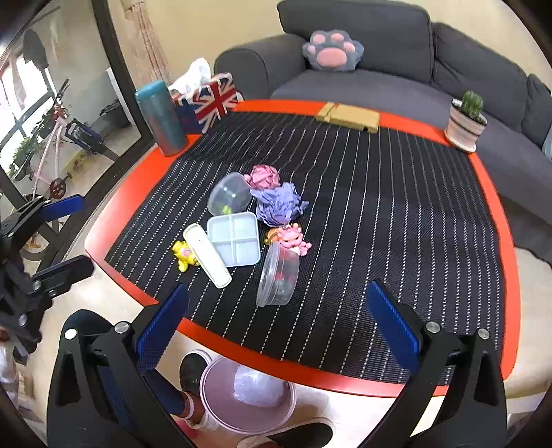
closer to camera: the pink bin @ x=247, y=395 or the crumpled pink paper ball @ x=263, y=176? crumpled pink paper ball
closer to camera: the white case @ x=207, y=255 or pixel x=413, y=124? white case @ x=207, y=255
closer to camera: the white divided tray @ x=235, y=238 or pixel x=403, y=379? pixel x=403, y=379
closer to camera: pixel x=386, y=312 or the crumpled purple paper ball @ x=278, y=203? pixel x=386, y=312
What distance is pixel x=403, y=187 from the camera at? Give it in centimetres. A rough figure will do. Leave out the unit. 26
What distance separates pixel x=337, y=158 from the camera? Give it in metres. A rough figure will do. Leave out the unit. 0.32
